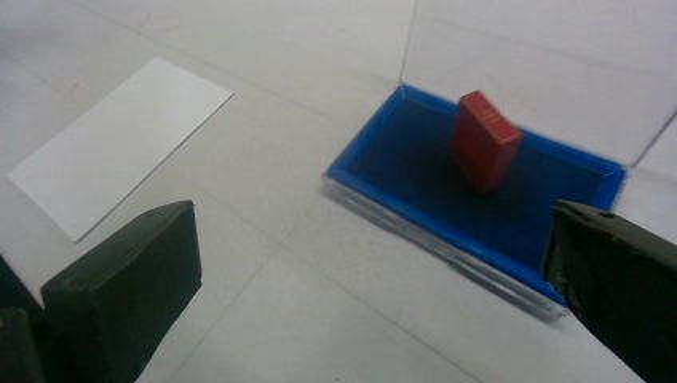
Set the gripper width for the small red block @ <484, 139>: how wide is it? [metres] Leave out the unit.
0.034
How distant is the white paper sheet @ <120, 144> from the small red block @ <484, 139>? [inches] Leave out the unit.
10.0
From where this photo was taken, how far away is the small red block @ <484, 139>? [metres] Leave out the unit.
0.154
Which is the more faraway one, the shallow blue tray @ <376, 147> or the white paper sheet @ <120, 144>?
white paper sheet
